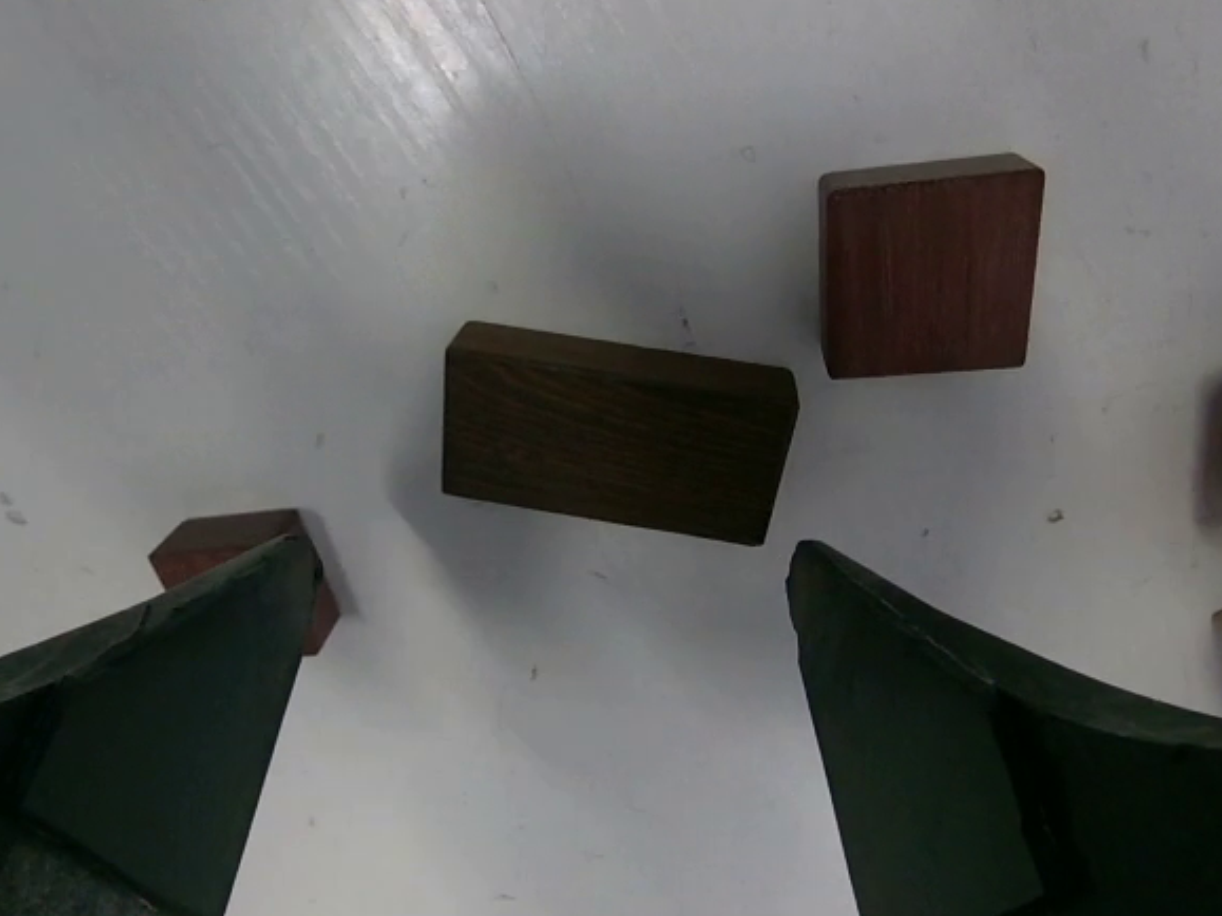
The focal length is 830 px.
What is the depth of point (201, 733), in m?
0.108
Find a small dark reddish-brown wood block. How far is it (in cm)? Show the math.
Location: (929, 245)
Endpoints: (821, 273), (1036, 259)
Size in the image = √((1036 − 821)² + (273 − 259)²) = 215 px
Actual size ≈ 3.0 cm
Depth = focal length × actual size / size in the image = 830 × 3.0 / 215 = 11.6 cm
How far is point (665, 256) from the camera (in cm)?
13.9
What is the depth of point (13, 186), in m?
0.150
